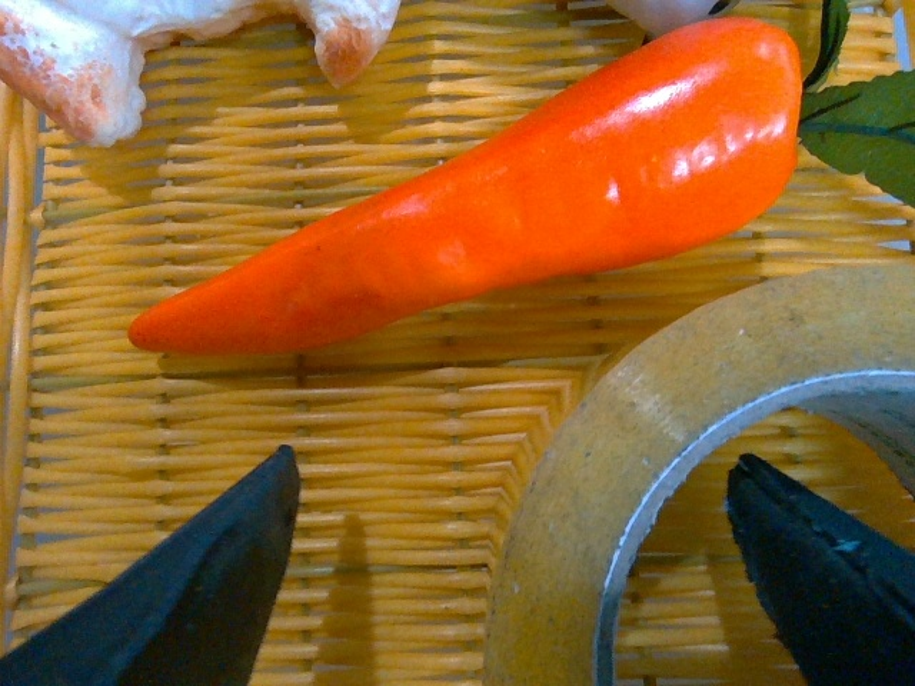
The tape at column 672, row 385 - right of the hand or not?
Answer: Yes
